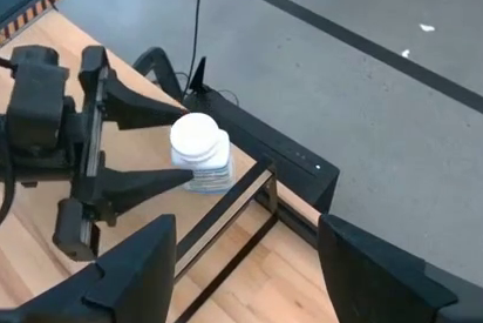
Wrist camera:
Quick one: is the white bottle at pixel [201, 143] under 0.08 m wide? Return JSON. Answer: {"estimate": true}
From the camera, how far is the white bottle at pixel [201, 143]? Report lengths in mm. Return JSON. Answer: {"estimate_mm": 305}
